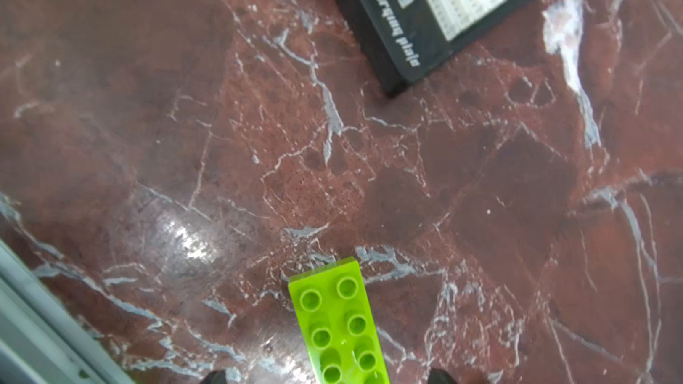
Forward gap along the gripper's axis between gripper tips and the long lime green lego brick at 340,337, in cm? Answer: 2.6 cm
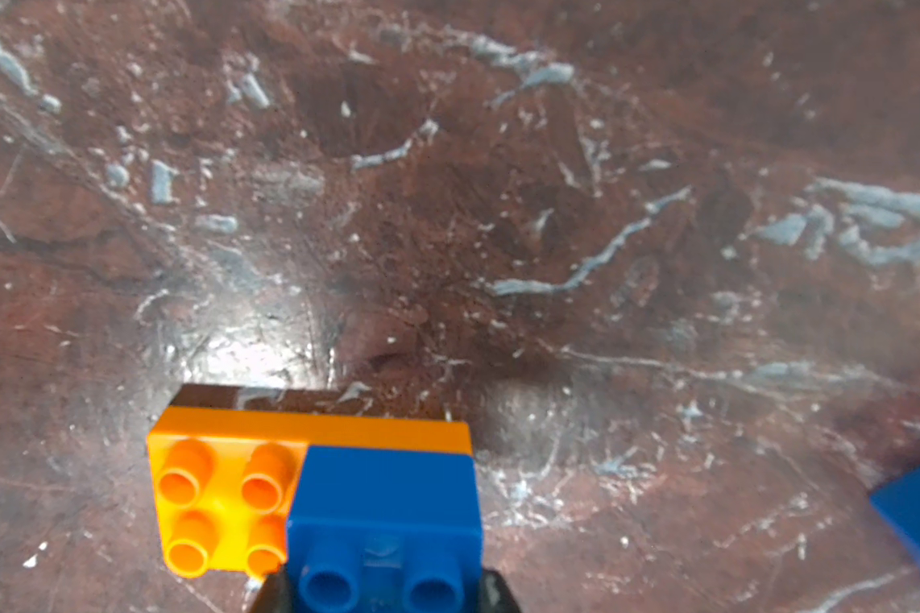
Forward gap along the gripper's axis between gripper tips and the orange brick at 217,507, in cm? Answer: 1.6 cm
